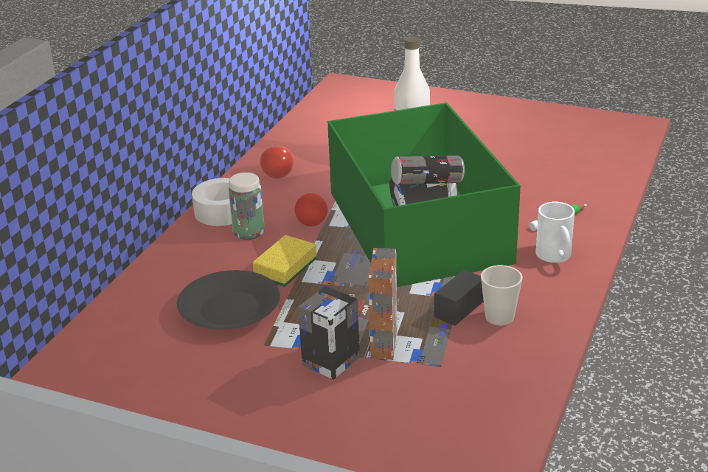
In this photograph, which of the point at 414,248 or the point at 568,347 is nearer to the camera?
the point at 568,347

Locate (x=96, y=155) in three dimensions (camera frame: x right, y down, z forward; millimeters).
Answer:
(-482, -150, 2046)

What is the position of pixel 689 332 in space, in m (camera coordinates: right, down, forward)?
(0.948, 0.274, 3.091)

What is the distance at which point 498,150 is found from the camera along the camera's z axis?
246.9 cm

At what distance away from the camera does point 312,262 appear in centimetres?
209.8

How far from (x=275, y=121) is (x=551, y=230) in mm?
951

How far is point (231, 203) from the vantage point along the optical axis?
2.142 meters

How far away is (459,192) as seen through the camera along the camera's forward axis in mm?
2305

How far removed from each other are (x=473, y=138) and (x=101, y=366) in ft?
2.764

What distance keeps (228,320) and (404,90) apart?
65.6 cm

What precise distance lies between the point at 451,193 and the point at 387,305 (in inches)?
17.32

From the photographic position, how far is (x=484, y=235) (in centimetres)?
201.7

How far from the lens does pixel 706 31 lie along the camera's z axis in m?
5.006

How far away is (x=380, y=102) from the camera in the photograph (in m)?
2.706

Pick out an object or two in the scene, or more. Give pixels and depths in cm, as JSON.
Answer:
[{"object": "ball", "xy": [310, 209], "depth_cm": 217.1}, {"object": "mug", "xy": [554, 231], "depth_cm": 203.8}]

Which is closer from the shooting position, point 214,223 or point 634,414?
point 214,223

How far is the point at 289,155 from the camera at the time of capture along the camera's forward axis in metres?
2.362
